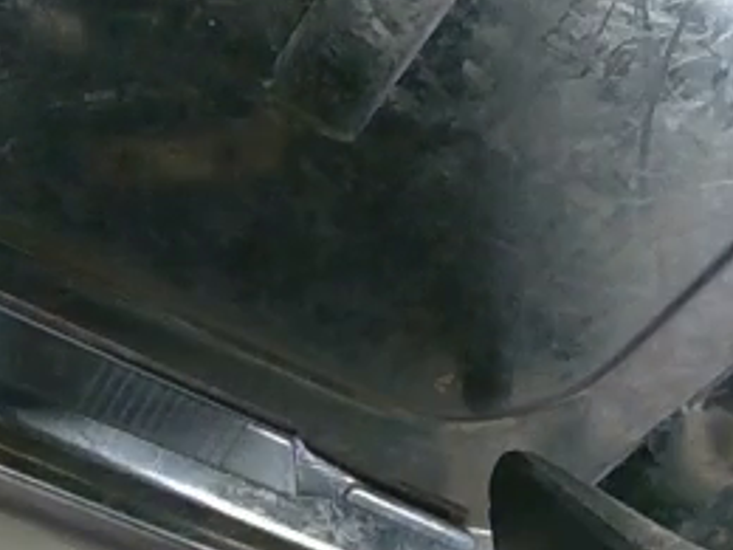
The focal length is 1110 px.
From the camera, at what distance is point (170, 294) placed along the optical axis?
0.467 feet

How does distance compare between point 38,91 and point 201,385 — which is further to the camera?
point 201,385

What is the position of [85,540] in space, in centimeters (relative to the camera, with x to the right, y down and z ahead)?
(-4.0, 3.8, 15.4)

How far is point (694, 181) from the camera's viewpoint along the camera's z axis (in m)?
0.150

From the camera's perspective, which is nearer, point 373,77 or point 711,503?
point 373,77

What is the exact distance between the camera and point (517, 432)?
0.162m

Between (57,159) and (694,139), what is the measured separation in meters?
0.080

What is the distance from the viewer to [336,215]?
0.466 feet

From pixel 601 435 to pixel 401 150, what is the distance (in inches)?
2.14

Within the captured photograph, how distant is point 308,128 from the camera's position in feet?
0.448

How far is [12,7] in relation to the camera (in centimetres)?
12.4

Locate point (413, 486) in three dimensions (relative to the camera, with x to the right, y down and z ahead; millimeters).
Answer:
(7, 31, 163)

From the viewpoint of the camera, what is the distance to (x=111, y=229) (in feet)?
0.449

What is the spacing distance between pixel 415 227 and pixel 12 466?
63mm

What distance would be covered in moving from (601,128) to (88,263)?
2.62 inches

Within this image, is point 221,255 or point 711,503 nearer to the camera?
point 221,255

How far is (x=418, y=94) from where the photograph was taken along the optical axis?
138mm

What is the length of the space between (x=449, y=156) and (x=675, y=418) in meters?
0.054

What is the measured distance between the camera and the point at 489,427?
160 mm

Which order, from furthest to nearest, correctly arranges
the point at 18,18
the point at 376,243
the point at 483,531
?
the point at 483,531
the point at 376,243
the point at 18,18

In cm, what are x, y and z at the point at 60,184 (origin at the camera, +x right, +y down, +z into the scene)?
(-3.7, -1.1, 13.3)

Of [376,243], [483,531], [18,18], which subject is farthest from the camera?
[483,531]
